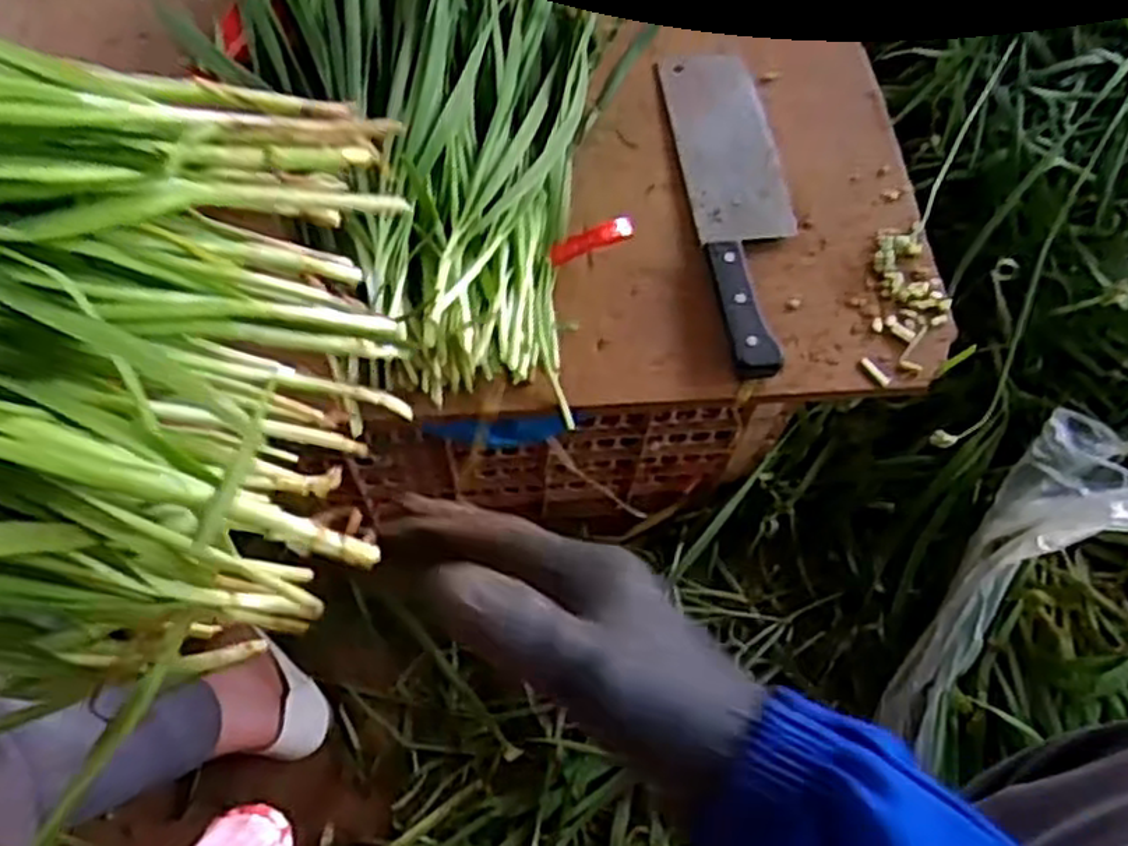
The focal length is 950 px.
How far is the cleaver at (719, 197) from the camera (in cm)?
63.6
